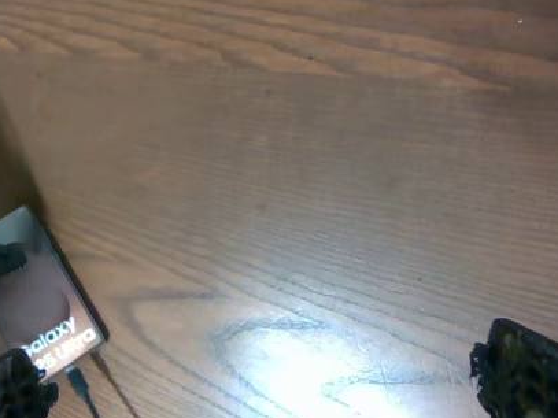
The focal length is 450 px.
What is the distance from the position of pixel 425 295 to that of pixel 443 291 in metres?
0.011

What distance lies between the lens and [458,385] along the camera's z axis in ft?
0.975

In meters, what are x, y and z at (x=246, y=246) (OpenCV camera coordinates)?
(-0.026, 0.029, 0.348)

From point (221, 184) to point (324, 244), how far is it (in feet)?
0.314

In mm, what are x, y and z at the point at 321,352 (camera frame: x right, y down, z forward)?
(30, 105, 328)

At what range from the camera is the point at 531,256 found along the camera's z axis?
0.285 meters

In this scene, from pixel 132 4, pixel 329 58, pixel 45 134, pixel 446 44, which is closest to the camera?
pixel 446 44

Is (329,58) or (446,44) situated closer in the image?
(446,44)

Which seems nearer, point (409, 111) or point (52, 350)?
point (409, 111)

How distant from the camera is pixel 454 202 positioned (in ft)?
0.982

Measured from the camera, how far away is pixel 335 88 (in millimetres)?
326

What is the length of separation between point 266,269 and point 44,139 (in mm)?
262

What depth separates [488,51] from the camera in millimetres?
294

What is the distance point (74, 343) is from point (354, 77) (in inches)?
12.97

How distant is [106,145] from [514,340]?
37.9cm

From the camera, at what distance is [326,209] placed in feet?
1.073

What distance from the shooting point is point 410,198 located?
1.012 feet

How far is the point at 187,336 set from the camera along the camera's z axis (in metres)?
0.365

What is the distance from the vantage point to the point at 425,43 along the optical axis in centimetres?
30.6

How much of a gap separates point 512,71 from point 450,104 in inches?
1.56

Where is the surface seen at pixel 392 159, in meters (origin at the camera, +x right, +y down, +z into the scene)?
(0.077, -0.034, 0.312)

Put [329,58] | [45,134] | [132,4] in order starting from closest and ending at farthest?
[329,58]
[132,4]
[45,134]

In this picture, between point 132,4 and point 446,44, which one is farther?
point 132,4
